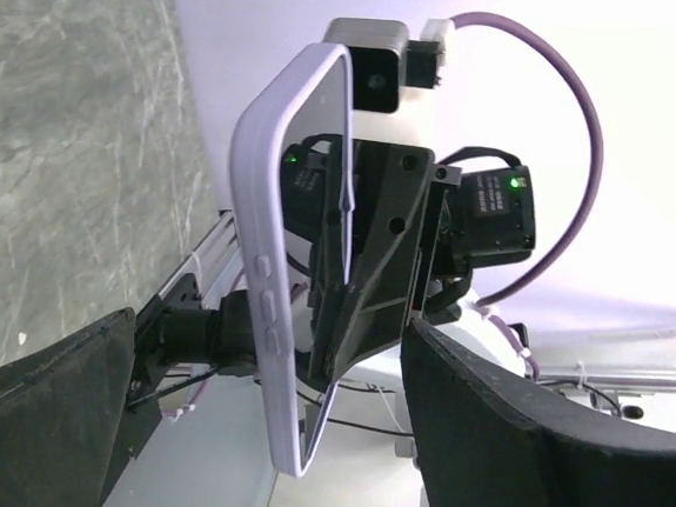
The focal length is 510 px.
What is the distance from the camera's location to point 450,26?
274mm

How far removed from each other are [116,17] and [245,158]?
507mm

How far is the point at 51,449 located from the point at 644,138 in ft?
2.715

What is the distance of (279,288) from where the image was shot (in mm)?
131

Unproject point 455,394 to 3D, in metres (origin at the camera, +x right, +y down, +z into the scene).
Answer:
(0.023, 0.028, 0.103)

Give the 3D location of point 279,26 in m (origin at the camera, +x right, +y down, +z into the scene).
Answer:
(-0.080, -0.304, 0.681)

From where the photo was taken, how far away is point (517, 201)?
0.336 m

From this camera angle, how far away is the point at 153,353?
0.539 meters

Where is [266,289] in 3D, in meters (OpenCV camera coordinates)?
(-0.019, 0.010, 0.131)

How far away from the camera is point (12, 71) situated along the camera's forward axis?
0.366m

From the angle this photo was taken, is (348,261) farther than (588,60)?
No

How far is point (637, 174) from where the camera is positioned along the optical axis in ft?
2.516

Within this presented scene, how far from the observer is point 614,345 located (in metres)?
0.926

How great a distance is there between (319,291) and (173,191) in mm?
460

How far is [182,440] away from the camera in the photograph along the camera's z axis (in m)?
0.619

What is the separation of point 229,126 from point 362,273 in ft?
1.923

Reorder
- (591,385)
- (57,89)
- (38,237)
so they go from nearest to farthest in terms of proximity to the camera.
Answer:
1. (38,237)
2. (57,89)
3. (591,385)

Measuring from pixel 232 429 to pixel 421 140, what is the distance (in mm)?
650

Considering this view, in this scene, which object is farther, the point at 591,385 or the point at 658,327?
the point at 658,327

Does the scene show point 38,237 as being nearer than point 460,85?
Yes

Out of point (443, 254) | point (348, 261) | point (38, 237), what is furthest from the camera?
point (38, 237)

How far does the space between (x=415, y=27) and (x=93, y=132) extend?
1.401 feet

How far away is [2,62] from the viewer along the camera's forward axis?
14.07 inches
